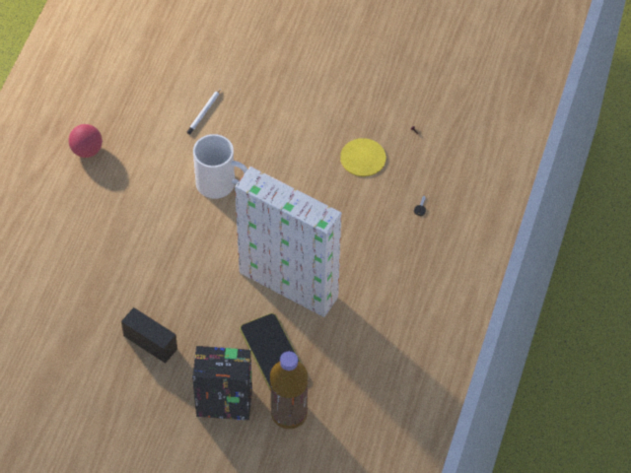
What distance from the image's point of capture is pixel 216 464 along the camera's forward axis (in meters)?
3.352

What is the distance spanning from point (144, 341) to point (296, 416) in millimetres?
322

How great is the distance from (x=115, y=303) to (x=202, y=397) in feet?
1.006

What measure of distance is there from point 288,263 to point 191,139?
0.436m

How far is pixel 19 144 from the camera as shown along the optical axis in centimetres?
372.3

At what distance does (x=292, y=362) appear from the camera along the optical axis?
3234mm

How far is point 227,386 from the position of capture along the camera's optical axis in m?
3.294

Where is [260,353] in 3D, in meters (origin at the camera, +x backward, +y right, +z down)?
(-3.465, -0.101, 0.216)

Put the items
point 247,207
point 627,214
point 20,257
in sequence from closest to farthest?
point 247,207 < point 20,257 < point 627,214

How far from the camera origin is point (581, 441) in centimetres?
429.6

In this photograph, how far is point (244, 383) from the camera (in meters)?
3.280

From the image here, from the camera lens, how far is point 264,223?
3.361 m

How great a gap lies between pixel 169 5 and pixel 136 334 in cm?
81.5

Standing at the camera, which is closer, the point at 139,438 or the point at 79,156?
the point at 139,438

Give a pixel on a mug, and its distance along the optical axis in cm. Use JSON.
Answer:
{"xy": [215, 166], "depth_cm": 356.8}

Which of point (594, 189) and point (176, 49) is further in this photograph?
point (594, 189)

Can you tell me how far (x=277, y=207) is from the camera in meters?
3.296

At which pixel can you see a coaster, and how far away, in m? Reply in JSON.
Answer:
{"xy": [363, 157], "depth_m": 3.708}

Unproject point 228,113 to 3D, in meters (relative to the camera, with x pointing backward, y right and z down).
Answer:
(-3.767, -0.175, -0.247)
